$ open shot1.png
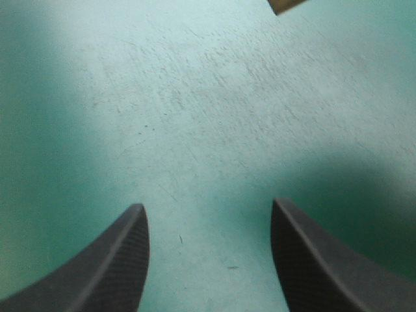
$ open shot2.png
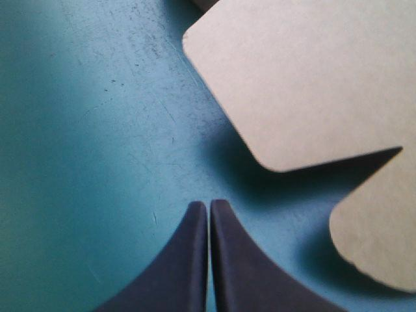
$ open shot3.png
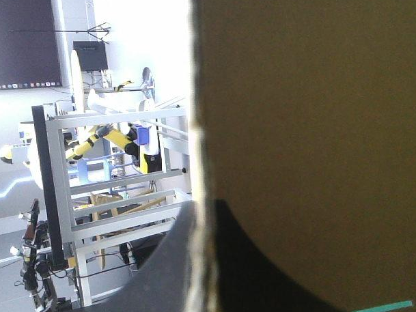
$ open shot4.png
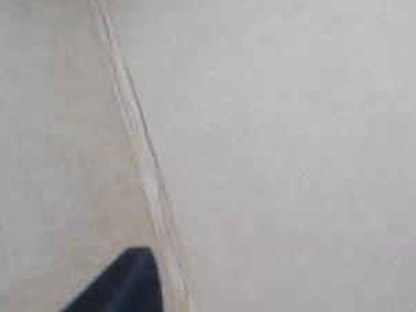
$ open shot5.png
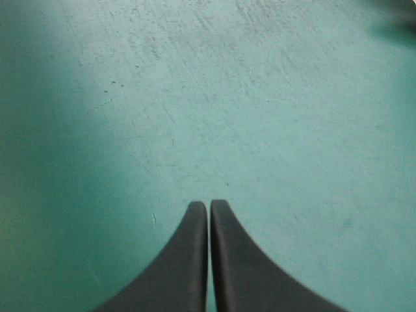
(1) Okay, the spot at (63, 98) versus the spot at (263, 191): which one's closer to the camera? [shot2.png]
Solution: the spot at (263, 191)
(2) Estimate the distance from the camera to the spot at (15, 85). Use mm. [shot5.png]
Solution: approximately 319 millimetres
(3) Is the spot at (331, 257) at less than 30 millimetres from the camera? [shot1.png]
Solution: no
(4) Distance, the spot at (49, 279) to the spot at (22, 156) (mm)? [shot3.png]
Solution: approximately 1181 millimetres
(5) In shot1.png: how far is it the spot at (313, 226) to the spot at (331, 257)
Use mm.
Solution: approximately 17 millimetres
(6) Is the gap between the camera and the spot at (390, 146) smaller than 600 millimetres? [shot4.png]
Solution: yes
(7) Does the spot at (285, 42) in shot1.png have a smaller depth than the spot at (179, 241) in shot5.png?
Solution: no
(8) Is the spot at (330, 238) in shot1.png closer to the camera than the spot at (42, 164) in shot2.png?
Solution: yes
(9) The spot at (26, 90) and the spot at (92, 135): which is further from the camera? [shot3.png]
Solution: the spot at (26, 90)
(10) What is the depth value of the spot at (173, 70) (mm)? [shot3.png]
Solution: approximately 3268 millimetres
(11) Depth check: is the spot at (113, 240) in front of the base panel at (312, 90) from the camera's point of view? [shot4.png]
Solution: yes
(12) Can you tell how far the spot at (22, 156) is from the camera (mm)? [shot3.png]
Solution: approximately 2808 millimetres
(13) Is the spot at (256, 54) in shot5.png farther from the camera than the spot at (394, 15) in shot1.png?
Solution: no
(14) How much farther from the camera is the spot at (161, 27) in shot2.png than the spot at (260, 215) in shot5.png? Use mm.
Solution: 115 millimetres
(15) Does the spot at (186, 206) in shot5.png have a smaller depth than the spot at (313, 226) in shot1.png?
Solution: no
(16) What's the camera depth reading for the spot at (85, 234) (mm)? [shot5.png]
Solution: approximately 241 millimetres
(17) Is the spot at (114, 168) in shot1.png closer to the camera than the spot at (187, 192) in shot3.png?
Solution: yes
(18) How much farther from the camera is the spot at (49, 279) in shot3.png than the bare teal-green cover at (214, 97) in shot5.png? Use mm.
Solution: 1793 millimetres
